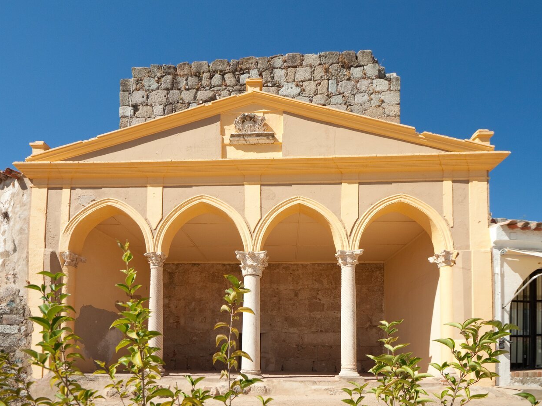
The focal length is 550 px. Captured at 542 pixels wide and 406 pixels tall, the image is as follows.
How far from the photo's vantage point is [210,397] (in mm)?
3049

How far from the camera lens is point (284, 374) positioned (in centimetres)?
1118

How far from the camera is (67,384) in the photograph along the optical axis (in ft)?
10.1

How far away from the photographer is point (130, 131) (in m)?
10.0

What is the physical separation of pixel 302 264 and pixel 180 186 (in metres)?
4.96

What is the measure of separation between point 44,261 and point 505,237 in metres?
7.90

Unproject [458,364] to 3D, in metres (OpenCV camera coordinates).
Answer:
(1.10, 0.95, 3.24)

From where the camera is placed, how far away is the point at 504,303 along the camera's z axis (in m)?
9.08

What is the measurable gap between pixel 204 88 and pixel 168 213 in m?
5.50

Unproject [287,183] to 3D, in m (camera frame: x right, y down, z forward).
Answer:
(0.28, -0.35, 9.69)

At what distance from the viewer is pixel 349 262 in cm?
934

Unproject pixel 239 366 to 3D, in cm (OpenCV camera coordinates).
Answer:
(-66, 345, 1165)

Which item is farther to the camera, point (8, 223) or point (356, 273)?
point (356, 273)

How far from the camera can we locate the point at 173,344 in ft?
44.1

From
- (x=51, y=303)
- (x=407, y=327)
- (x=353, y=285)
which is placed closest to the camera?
(x=51, y=303)

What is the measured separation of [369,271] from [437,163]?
4.86 metres

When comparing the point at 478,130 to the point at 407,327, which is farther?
the point at 407,327

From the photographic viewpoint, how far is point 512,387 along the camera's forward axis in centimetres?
888

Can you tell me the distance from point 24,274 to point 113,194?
2.13 m

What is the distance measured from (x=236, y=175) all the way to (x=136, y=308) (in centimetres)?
681

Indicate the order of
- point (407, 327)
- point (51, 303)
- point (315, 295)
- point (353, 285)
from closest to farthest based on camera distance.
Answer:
point (51, 303)
point (353, 285)
point (407, 327)
point (315, 295)

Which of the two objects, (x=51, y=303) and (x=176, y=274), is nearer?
(x=51, y=303)

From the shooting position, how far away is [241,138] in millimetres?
9852
